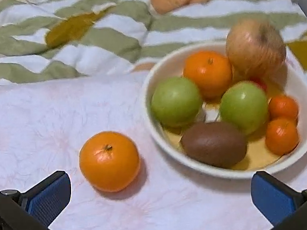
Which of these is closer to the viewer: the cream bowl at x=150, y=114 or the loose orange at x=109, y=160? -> the loose orange
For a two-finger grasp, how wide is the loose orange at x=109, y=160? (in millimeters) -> 56 mm
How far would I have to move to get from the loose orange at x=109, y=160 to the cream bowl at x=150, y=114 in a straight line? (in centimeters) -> 7.3 cm
